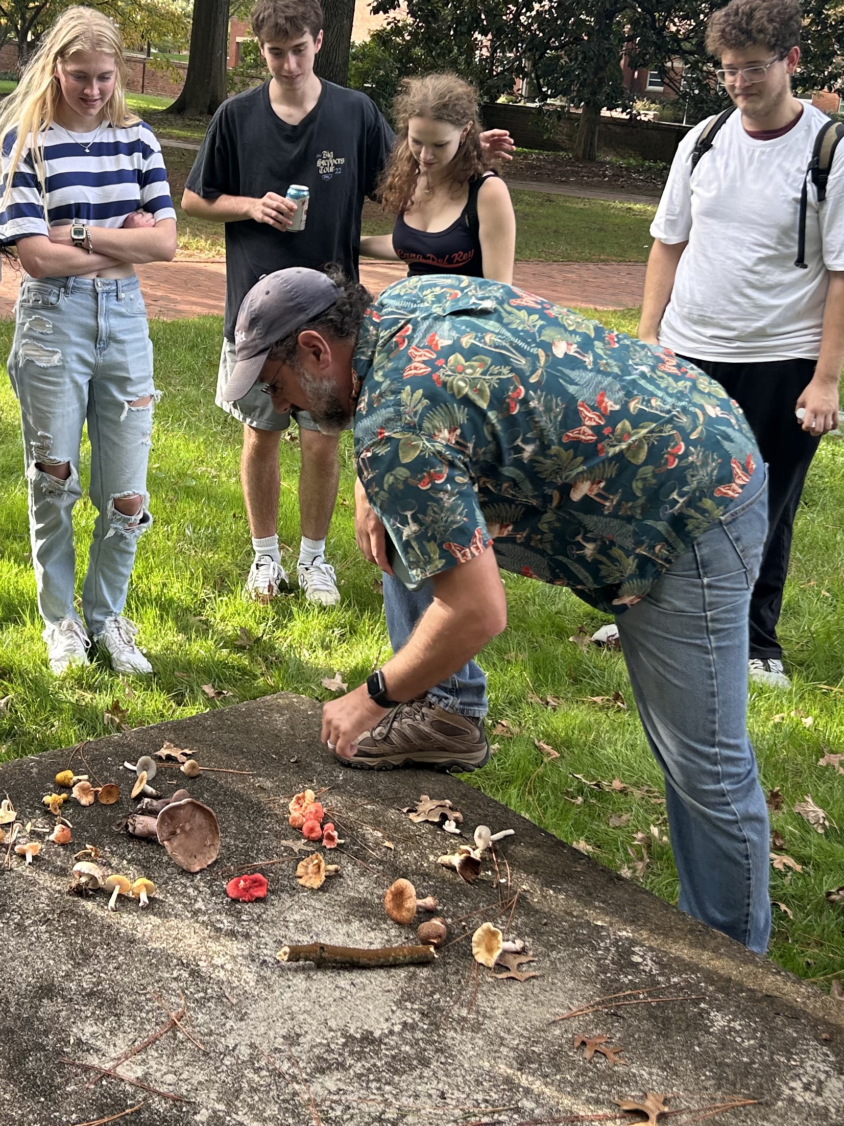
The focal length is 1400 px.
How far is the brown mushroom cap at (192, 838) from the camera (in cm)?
327.9
